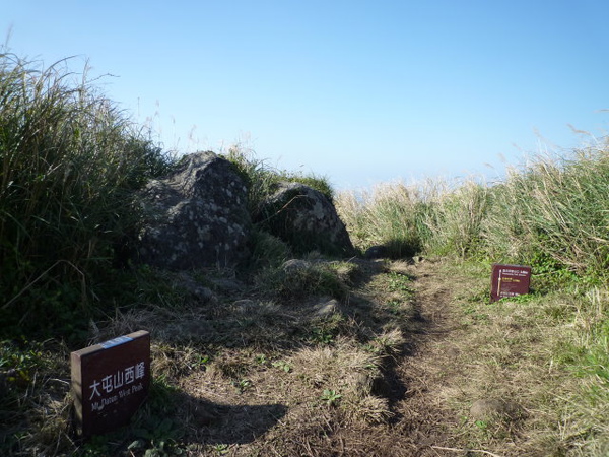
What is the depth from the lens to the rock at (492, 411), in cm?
278.0
